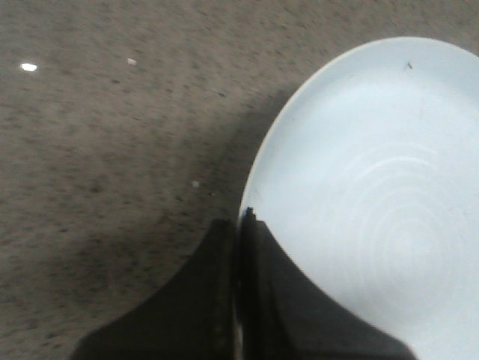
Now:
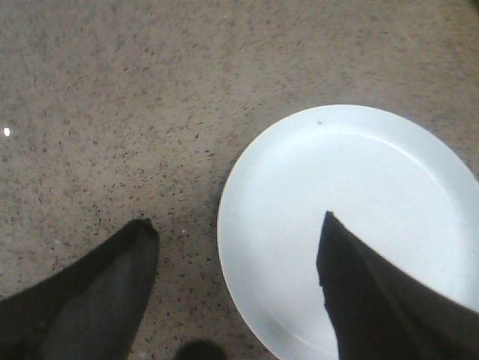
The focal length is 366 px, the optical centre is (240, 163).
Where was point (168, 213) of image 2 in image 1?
hidden
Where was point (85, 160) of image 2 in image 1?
[211, 111]
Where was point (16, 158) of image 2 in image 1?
[139, 91]
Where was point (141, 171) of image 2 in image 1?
hidden
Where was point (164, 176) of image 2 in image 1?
hidden
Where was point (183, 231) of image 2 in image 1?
hidden
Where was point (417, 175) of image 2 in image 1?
out of view
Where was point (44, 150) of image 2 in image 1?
[169, 89]
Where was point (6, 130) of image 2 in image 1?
[130, 56]
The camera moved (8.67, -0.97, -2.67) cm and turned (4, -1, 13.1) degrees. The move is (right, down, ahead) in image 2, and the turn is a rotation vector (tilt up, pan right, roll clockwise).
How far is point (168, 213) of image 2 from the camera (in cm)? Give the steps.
Match in image 1: hidden, so can't triangulate
Estimated depth ≈ 24.3 cm
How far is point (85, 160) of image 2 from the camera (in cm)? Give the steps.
Match in image 1: (211, 111)
Lens distortion: small
Corrected for the turn = (211, 111) rotated by (-4, 1, -13.1) degrees = (210, 144)
Disparity in x = 210 - 85 = 125 px
Pixels from centre = 210 - 240 = -30 px
Depth = (focal length · move right - pixels from centre · move ahead) / disparity = (366 · 8.67 - (-30) · (-2.67)) / 125 = (3173.22 - 80.1) / 125 = 3093.12 / 125 = 24.7 cm
